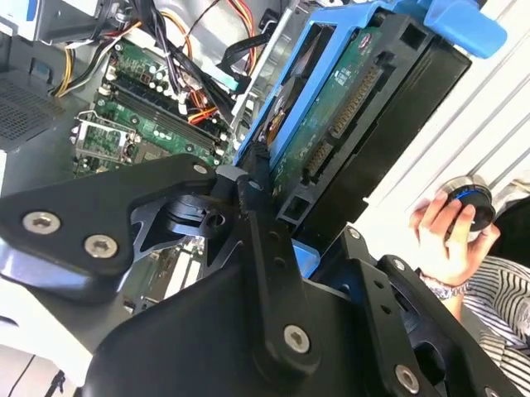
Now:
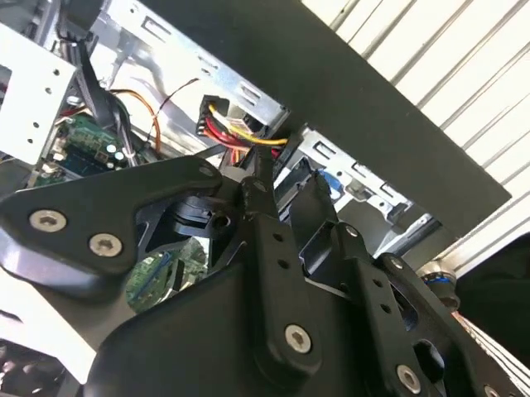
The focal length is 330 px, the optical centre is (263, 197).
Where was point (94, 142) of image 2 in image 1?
[138, 67]
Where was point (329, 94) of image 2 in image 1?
out of view
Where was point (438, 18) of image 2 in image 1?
out of view
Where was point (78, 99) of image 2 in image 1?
[124, 17]
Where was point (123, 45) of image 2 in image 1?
out of view
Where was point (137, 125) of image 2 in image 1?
hidden
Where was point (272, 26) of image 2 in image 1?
out of view
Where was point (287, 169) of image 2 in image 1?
[290, 10]
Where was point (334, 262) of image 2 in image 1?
on the gripper
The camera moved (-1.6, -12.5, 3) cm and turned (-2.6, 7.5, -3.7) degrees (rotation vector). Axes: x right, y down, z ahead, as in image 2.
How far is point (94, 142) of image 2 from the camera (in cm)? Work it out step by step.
Same point in image 1: (138, 67)
Lens distortion: small
Without the rotation = (138, 67) rotated by (2.6, -7.5, 3.7) degrees = (93, 31)
Disparity in y = 31 − 142 = -111 px
Pixels from centre = 31 − 197 = -166 px
Depth = (focal length × move down − pixels from centre × move ahead) / disparity = (330 × (-12.5) − (-166) × 3) / (-111) = (-4125 − (-498)) / (-111) = -3627 / (-111) = 32.7 cm
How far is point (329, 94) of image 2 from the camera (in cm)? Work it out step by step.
Same point in image 1: out of view, so can't triangulate
Depth by eye ≈ 14.5 cm
